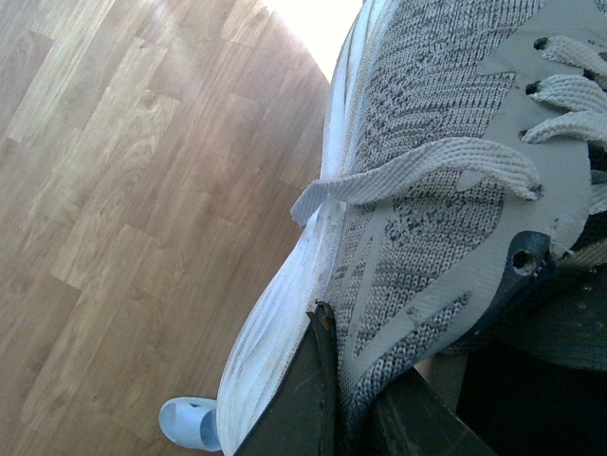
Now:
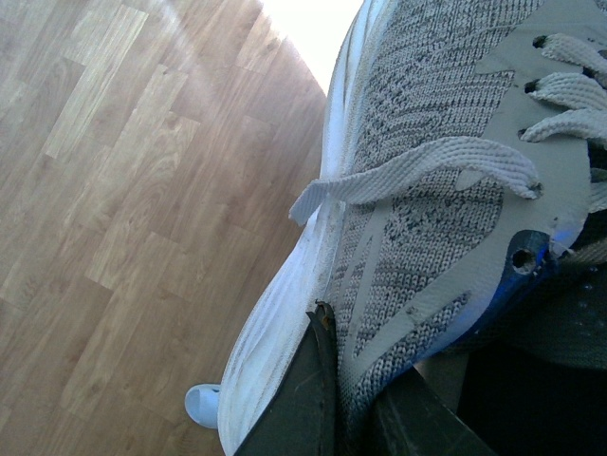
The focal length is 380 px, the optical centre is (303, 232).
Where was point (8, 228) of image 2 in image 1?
out of view
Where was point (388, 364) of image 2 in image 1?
on the gripper
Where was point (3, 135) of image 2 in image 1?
out of view
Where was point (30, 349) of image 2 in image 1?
out of view
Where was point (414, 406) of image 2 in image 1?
on the gripper
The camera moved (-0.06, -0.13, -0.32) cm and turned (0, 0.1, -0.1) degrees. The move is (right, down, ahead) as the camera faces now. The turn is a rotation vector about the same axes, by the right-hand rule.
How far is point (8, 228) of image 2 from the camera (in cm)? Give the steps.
Match in image 1: out of view, so can't triangulate
Estimated depth ≈ 79.2 cm
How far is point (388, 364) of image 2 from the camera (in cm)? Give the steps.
Match in image 1: it moves with the camera, so can't triangulate
Estimated depth ≈ 6.7 cm
